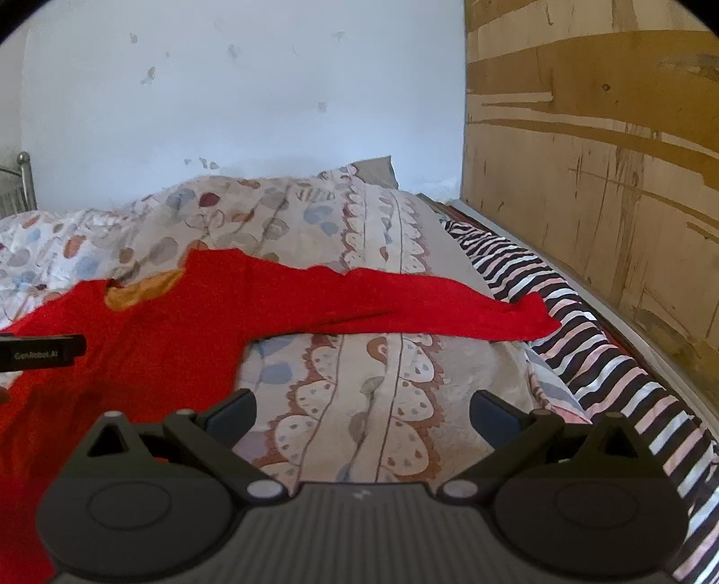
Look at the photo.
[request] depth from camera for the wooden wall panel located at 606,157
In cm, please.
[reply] 52.4
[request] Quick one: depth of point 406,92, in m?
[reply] 1.168
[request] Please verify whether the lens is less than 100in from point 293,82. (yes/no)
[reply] Yes
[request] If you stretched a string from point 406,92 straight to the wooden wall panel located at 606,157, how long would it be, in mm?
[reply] 934
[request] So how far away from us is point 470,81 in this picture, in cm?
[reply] 109.2
